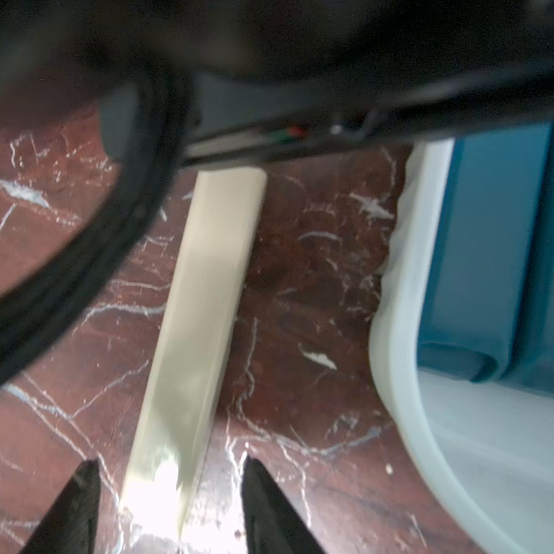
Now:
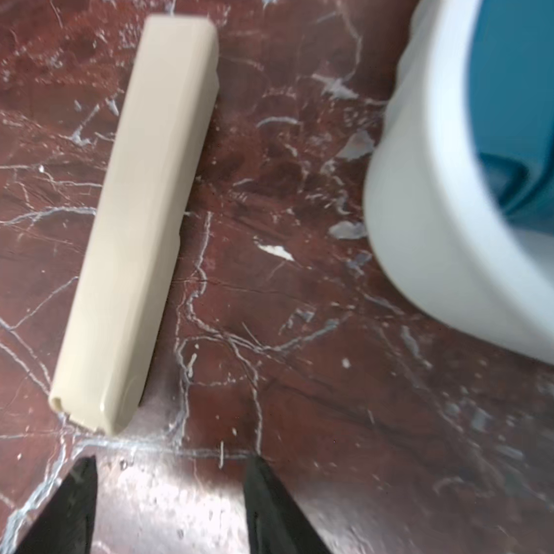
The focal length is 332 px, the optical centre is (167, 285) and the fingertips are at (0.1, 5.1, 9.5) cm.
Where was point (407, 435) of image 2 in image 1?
[450, 540]
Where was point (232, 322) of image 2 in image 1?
[279, 424]
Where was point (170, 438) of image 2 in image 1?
[223, 531]
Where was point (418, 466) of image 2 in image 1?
out of view
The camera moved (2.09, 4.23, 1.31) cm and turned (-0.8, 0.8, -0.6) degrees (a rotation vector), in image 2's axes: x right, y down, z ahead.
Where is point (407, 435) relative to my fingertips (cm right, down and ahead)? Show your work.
In image 1: (450, 540)
Lens distortion: small, but non-square pixels can throw off triangulation
Depth by eye ~ 11.9 cm
Right of the camera ~ 8.6 cm
Down from the camera ~ 5.0 cm
Offset = (right, down, depth) - fingertips = (8.6, 5.0, 11.9) - (0.1, 5.1, 9.5) = (8.5, -0.1, 2.4) cm
Would the fingertips close on that exact spot? no
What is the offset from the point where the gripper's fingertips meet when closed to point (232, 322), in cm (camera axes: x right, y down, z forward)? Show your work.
In image 1: (279, 424)
Lens distortion: small, but non-square pixels can throw off triangulation
Depth by eye ~ 13.7 cm
Right of the camera = (x - centre x) * depth / focal length = (232 - 167) * 13.7 / 332 = 2.7 cm
Down from the camera = (y - centre y) * depth / focal length = (322 - 285) * 13.7 / 332 = 1.5 cm
Offset = (right, down, depth) - fingertips = (2.7, 1.5, 13.7) - (0.1, 5.1, 9.5) = (2.6, -3.6, 4.2) cm
Would the fingertips close on that exact spot? no
